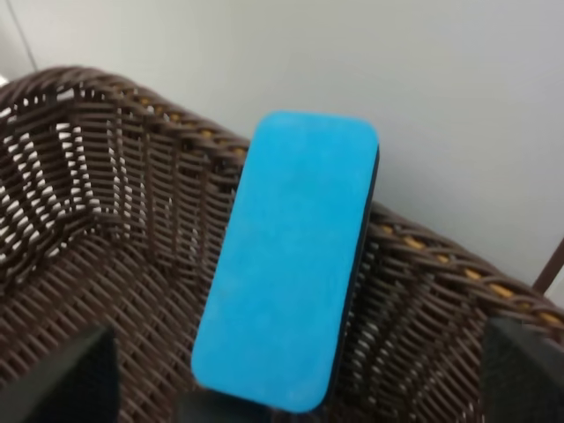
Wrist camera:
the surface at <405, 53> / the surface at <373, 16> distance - 24 millimeters
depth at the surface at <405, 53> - 259 millimeters
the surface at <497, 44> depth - 231 millimeters
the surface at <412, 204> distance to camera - 308 millimeters
